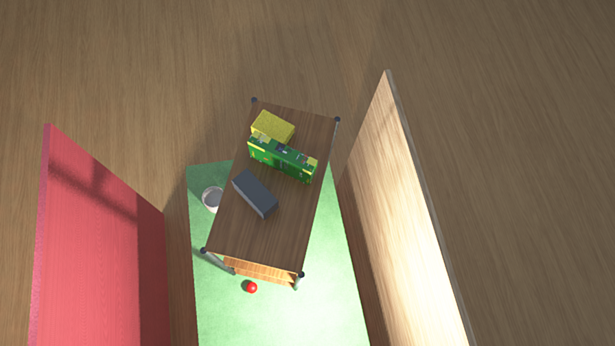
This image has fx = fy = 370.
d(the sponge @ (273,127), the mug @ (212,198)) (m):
0.64
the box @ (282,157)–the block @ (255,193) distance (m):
0.11
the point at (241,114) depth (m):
2.36
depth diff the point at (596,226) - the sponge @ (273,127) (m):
1.28
